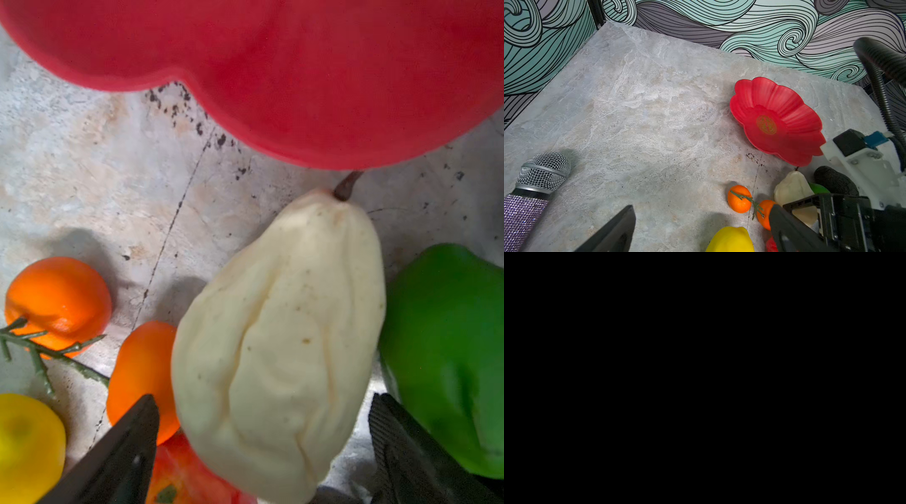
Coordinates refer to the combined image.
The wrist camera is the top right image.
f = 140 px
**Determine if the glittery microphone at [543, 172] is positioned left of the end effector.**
Yes.

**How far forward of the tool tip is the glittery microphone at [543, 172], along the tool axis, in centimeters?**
9 cm.

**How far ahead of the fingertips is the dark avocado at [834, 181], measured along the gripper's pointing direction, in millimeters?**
148 mm.

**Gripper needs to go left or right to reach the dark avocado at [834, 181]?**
Right.

